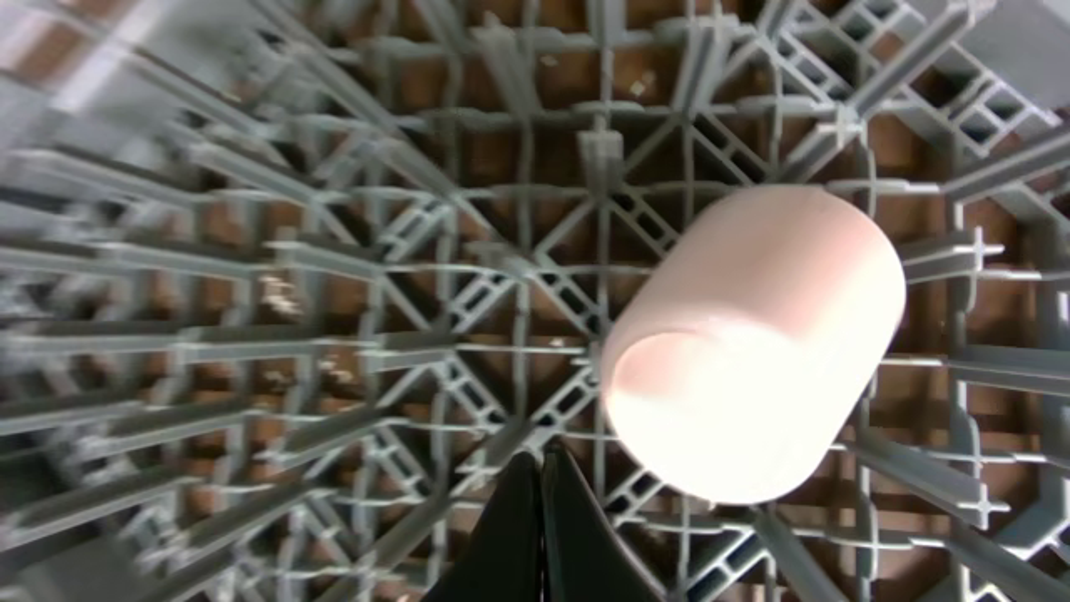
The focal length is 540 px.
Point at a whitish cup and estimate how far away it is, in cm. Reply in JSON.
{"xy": [761, 341], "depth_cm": 14.3}
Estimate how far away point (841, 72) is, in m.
0.244
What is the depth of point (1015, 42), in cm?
21.2
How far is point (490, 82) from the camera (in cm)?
27.0
